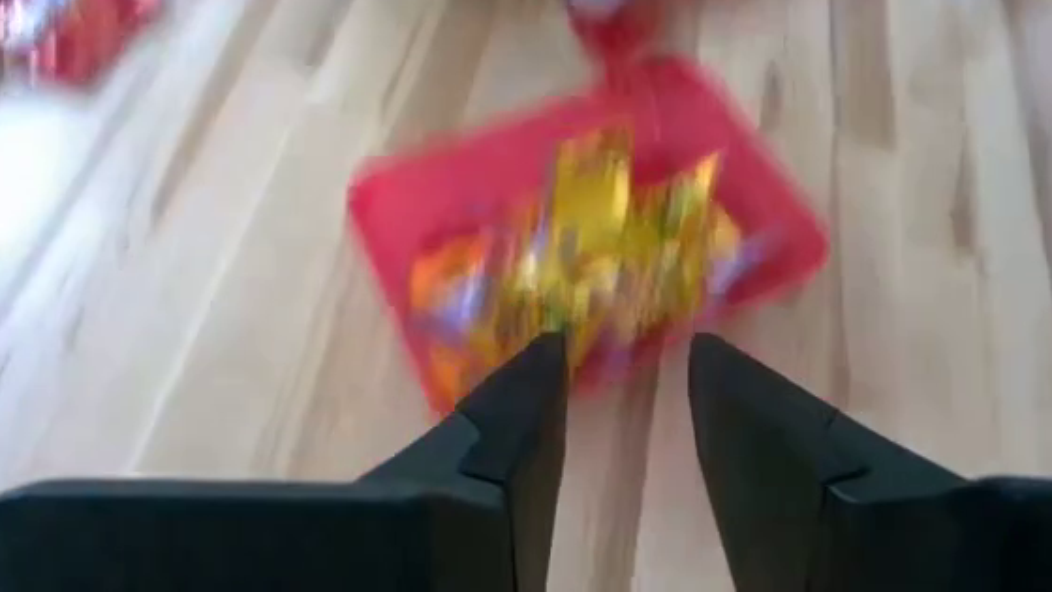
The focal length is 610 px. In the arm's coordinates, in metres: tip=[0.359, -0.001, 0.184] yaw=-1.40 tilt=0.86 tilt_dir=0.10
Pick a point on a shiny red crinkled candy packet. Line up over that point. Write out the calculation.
Shiny red crinkled candy packet: pixel (72, 12)
Where the gripper would land: (568, 503)
Gap right in the image: about -0.293 m
Gap up in the image: about 0.259 m
Image right, in the arm's axes = (cos(yaw), sin(yaw)) = (cos(-1.40), sin(-1.40)) = (0.170, -0.985)
Image up, in the arm's axes = (-sin(yaw), cos(yaw)) = (0.985, 0.170)
Move = gap right * image right + gap up * image up = -0.293 * (0.170, -0.985) + 0.259 * (0.985, 0.170) = (0.205, 0.333) m
Goal = tip + move = (0.359, -0.001) + (0.205, 0.333) = (0.564, 0.332) m
Length of the move = sqrt(0.205^2 + 0.333^2) = 0.391 m
Lined up already (within 0.02 m)? 0.391 >= 0.02, so no
